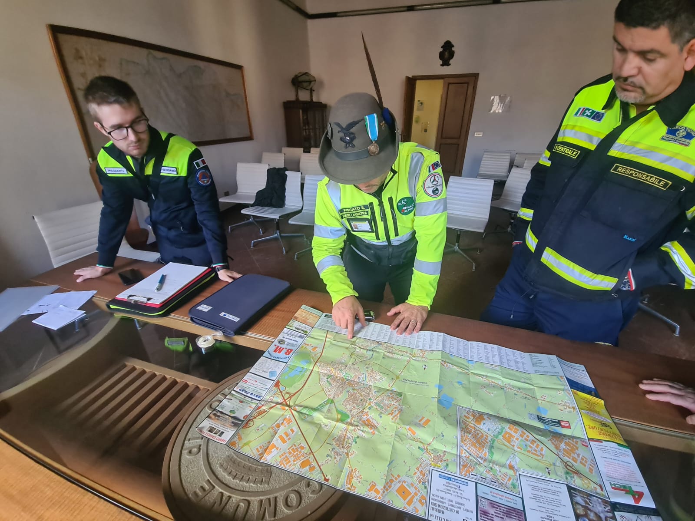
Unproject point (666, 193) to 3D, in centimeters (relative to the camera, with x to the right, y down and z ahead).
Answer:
(85, -18, 81)

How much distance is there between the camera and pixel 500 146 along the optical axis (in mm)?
5832

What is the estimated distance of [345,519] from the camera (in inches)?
20.7

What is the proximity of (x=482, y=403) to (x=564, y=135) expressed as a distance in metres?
0.95

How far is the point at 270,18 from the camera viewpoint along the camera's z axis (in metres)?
4.95

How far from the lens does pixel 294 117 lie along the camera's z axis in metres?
5.78

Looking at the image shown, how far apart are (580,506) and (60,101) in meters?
3.91

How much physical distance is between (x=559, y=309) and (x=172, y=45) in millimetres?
4544

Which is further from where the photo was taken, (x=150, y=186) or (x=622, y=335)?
(x=622, y=335)

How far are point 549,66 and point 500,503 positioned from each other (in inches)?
264

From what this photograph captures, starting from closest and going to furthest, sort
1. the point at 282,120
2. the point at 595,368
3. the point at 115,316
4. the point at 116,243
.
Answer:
the point at 595,368
the point at 115,316
the point at 116,243
the point at 282,120

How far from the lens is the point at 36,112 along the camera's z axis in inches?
95.0

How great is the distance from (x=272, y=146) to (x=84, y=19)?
3089mm

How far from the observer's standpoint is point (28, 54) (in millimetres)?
2324

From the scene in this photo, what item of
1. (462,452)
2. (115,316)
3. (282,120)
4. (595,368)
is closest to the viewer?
(462,452)

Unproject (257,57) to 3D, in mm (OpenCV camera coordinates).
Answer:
(-1445, -3255, 4863)

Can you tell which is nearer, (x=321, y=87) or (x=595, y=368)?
(x=595, y=368)

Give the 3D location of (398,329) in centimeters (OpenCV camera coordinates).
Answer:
(15, 21, 92)

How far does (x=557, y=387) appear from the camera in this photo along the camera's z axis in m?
0.72

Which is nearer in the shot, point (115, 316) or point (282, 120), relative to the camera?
point (115, 316)

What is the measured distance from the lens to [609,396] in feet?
2.33

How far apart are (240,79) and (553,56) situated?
5.13 meters

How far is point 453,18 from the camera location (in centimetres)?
534
